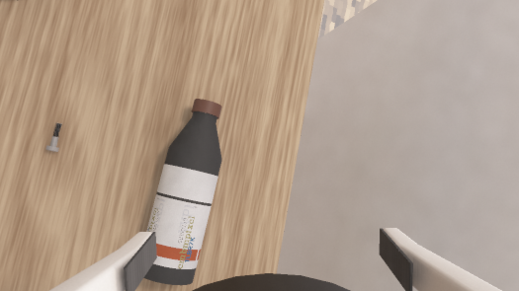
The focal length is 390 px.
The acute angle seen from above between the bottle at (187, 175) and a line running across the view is 77°.
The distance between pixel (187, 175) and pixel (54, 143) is 13 cm.
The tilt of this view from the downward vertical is 19°.
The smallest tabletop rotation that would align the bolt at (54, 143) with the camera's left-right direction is 79°.
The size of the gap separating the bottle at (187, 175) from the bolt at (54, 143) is 10 cm.
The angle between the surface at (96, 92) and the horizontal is 0°.
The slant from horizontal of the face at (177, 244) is 0°.
